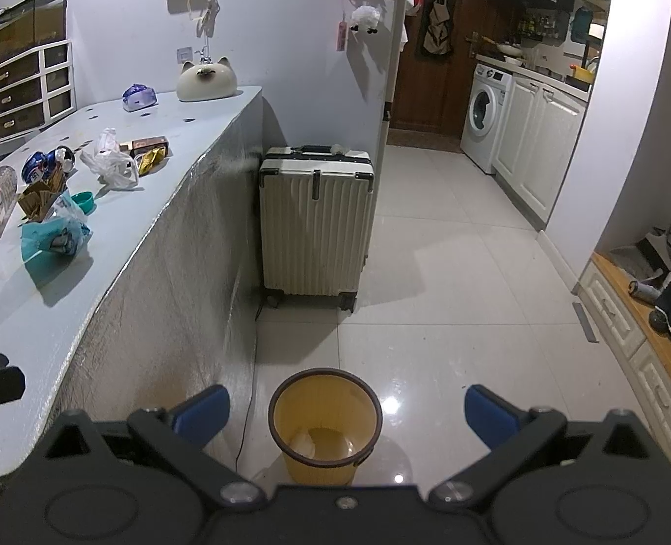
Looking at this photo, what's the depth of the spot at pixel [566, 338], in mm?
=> 1285mm
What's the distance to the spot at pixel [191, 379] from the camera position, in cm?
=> 51.3cm
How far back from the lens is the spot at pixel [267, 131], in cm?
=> 116.0cm
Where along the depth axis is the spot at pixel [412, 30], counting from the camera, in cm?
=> 255.9cm
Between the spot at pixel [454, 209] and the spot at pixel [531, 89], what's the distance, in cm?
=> 97.1cm
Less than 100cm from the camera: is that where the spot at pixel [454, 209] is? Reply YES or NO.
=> NO
